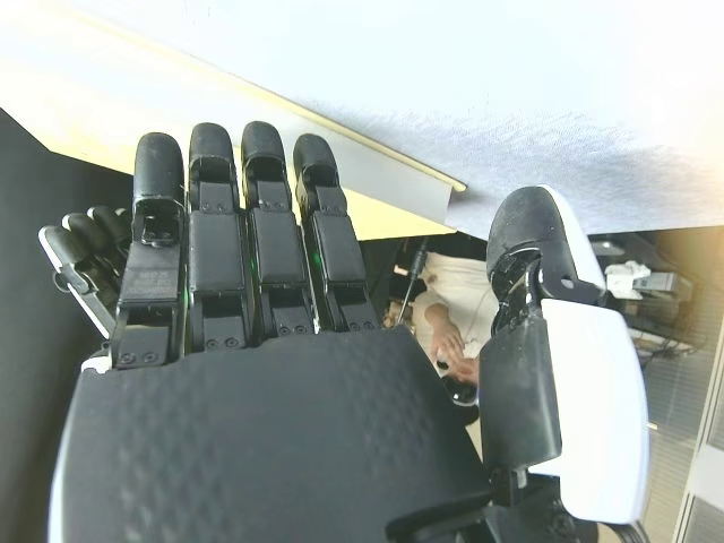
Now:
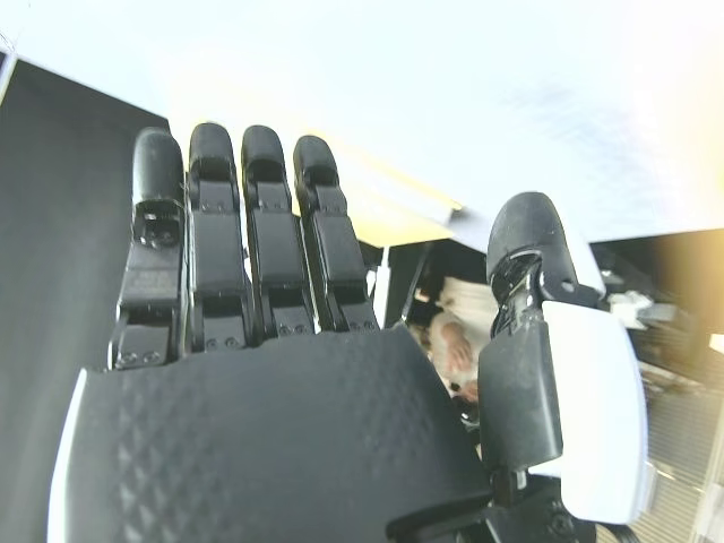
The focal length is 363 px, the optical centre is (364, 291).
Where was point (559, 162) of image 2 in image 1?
[650, 123]
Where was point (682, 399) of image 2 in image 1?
[671, 362]
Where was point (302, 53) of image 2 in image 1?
out of view
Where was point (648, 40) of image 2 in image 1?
out of view
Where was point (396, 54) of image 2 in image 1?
out of view
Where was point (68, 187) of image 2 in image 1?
out of view
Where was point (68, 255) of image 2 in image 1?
out of view
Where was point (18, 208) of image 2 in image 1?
out of view
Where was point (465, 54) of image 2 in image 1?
out of view
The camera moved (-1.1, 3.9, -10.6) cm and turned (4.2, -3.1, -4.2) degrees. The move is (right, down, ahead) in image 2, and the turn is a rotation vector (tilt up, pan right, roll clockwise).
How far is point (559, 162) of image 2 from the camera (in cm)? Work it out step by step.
Same point in image 1: (650, 123)
Lens distortion: too large to triangulate
Depth ≈ 23.0 cm
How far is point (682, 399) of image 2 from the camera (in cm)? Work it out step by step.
Same point in image 1: (671, 362)
Lens distortion: too large to triangulate
Depth ≈ 158.6 cm
